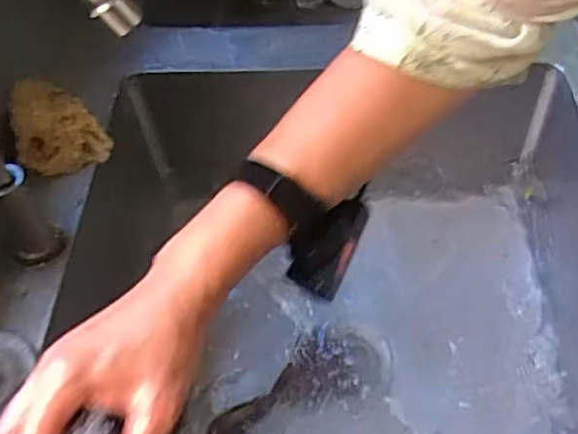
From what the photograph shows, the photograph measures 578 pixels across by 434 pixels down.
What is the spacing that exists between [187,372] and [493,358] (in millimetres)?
449

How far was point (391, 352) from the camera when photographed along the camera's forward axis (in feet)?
2.434

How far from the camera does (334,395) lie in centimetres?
71.3

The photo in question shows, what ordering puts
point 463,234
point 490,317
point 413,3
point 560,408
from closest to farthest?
1. point 413,3
2. point 560,408
3. point 490,317
4. point 463,234

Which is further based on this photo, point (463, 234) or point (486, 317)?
point (463, 234)

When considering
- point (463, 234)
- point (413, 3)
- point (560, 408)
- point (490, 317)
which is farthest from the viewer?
point (463, 234)

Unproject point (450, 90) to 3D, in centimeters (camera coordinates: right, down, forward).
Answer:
(10.6, -8.2, 41.4)

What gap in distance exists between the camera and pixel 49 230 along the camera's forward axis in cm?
64.1

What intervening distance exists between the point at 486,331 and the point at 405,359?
0.098 metres

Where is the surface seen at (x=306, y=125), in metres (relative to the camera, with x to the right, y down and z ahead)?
(0.011, -0.058, 0.406)

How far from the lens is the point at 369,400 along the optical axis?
705 mm

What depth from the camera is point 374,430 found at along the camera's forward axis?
27.04 inches

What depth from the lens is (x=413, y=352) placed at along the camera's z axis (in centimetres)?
73.7

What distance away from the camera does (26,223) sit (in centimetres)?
63.2

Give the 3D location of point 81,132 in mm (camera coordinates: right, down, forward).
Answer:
(-208, -87, 675)

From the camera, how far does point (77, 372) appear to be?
0.358 m

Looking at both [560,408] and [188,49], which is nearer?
[560,408]

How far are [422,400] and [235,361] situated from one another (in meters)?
0.210

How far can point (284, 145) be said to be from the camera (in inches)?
16.07

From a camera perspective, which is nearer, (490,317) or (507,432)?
(507,432)

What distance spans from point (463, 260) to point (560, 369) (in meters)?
0.175

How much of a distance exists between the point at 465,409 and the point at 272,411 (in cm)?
20.4

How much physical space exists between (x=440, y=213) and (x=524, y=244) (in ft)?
0.401
